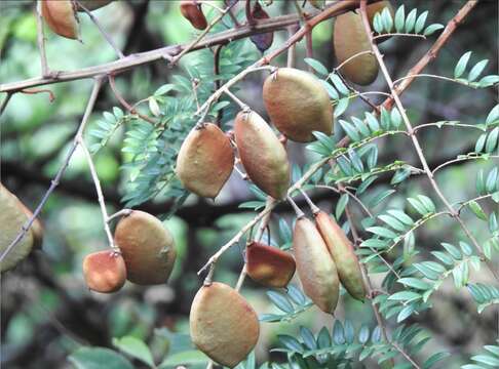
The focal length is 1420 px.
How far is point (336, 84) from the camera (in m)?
0.870
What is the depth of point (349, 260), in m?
0.798
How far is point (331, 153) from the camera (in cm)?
83.3
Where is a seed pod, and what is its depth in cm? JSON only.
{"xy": [315, 265], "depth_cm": 78.8}
